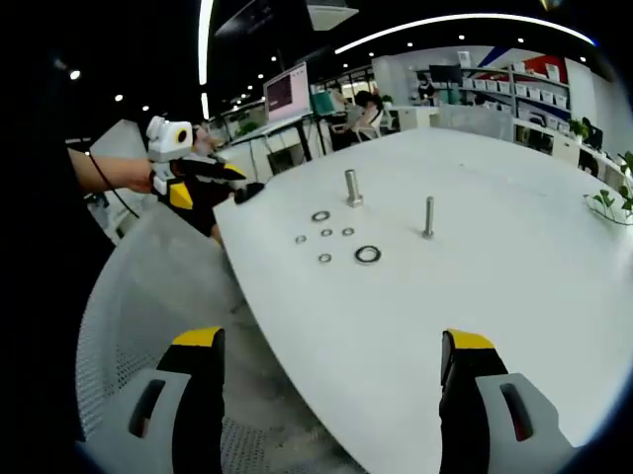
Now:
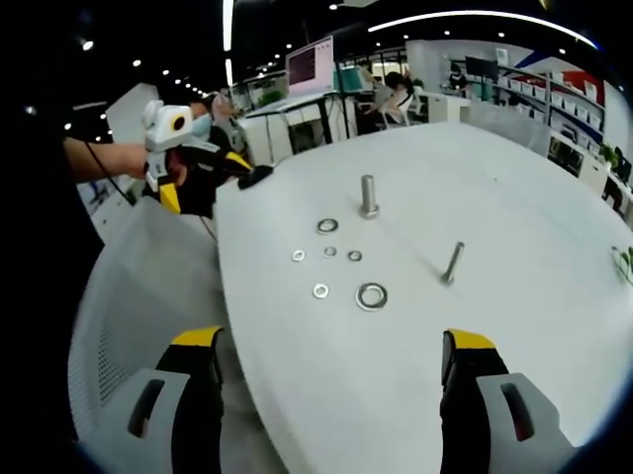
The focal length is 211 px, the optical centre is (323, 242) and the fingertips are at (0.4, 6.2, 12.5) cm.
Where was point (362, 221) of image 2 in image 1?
[350, 209]
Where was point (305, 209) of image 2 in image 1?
[299, 208]
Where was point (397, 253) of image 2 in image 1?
[382, 224]
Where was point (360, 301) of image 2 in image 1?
[358, 259]
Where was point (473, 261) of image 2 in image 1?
[451, 223]
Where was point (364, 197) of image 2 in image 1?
[349, 188]
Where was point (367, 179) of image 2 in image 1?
[349, 172]
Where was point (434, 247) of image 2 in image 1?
[413, 216]
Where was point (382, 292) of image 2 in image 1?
[376, 251]
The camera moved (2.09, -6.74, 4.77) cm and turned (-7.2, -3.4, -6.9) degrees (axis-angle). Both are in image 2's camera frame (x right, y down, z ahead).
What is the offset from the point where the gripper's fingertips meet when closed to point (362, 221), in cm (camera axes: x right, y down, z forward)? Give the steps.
Match in image 1: (350, 209)
Lens distortion: small
With the camera's turn undone = (350, 209) rotated by (7.2, 3.4, 6.9) degrees = (369, 185)
Shift in y = 185 - 221 = -36 px
Pixels from centre = 185 - 242 = -57 px
Depth = (focal length × move down - pixels from centre × move ahead) / shift = (211 × (-6.74) - (-57) × 4.77) / (-36) = (-1422.14 - (-271.89)) / (-36) = -1150.25 / (-36) = 32.0 cm
Right of the camera = (x - centre x) × depth / focal length = (362 - 323) × 32.0 / 211 = 5.9 cm
Down from the camera = (y - centre y) × depth / focal length = (221 - 242) × 32.0 / 211 = -3.2 cm
From the fingertips = (right, down, depth) - fingertips = (5.9, -3.2, 32.0) - (0.4, 6.2, 12.5) = (5.5, -9.4, 19.5) cm
If I closed now, would that point be between the fingertips? no
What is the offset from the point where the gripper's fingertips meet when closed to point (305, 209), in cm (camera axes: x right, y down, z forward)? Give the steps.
Match in image 1: (299, 208)
Lens distortion: small
With the camera's turn undone = (299, 208) rotated by (7.2, 3.4, 6.9) degrees = (317, 178)
Shift in y = 178 - 209 = -31 px
Pixels from centre = 178 - 242 = -64 px
Depth = (focal length × move down - pixels from centre × move ahead) / shift = (211 × (-6.74) - (-64) × 4.77) / (-31) = (-1422.14 - (-305.28)) / (-31) = -1116.86 / (-31) = 36.0 cm
Right of the camera = (x - centre x) × depth / focal length = (305 - 323) × 36.0 / 211 = -3.1 cm
Down from the camera = (y - centre y) × depth / focal length = (209 - 242) × 36.0 / 211 = -5.6 cm
From the fingertips = (right, down, depth) - fingertips = (-3.1, -5.6, 36.0) - (0.4, 6.2, 12.5) = (-3.5, -11.8, 23.5) cm
If I closed now, would that point be between the fingertips? no
